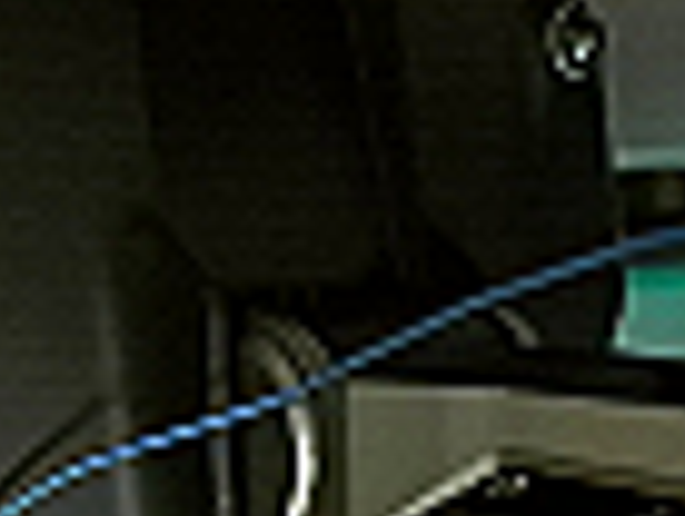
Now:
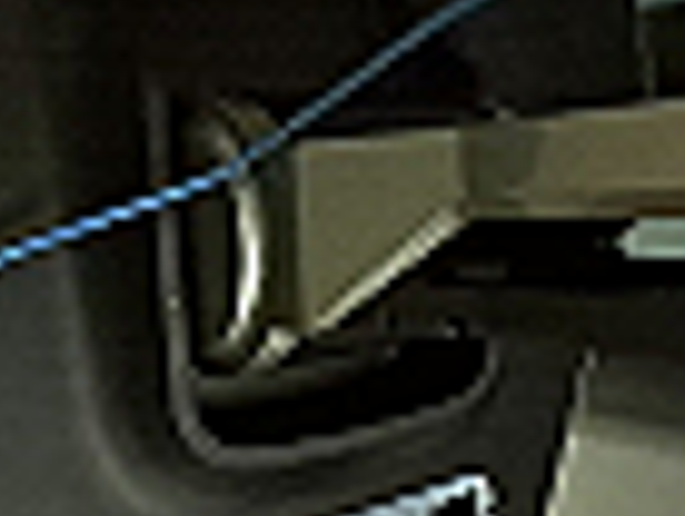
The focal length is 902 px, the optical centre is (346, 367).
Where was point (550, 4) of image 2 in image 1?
[541, 199]
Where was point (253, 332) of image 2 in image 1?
out of view
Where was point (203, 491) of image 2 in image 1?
out of view
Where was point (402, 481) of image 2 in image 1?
out of view
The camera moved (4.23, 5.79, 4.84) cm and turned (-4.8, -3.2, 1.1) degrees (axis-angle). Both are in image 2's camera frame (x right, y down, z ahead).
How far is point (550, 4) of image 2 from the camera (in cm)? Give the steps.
In image 1: (541, 199)
Lens distortion: small
Corrected for the turn = (541, 199) rotated by (4.8, 3.2, -1.1) degrees = (595, 112)
Shift in y = 112 − 4 = 108 px
Pixels from centre = 112 − 367 = -255 px
Depth = (focal length × move down − pixels from centre × move ahead) ÷ shift = (902 × 5.79 − (-255) × 4.84) ÷ 108 = (5222.58 − (-1234.2)) ÷ 108 = 6456.78 ÷ 108 = 59.8 cm
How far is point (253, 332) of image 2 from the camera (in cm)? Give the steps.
In image 1: out of view, so can't triangulate
Estimated depth ≈ 37.8 cm
